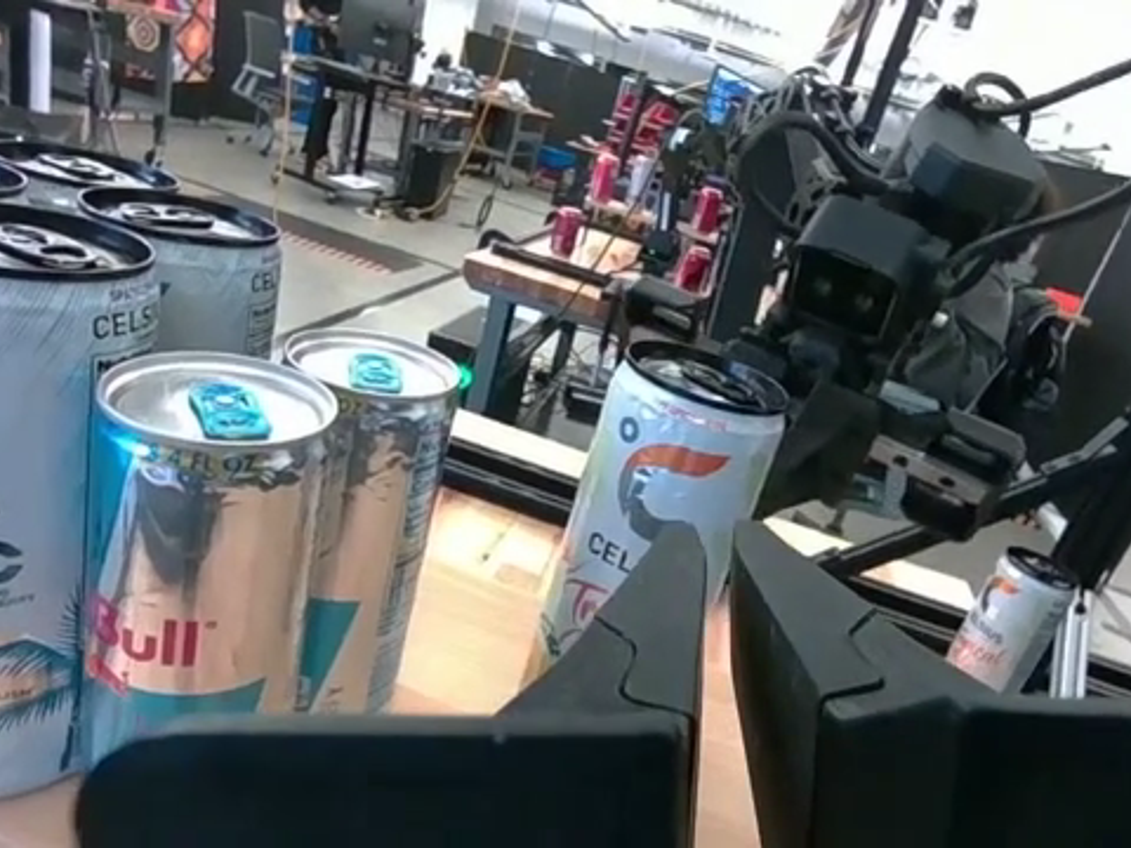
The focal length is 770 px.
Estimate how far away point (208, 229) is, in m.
0.23
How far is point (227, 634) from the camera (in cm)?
18.6
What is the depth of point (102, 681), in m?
0.19
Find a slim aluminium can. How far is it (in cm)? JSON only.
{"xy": [1004, 634], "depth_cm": 57.1}
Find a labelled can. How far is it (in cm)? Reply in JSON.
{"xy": [15, 286], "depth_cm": 16.4}
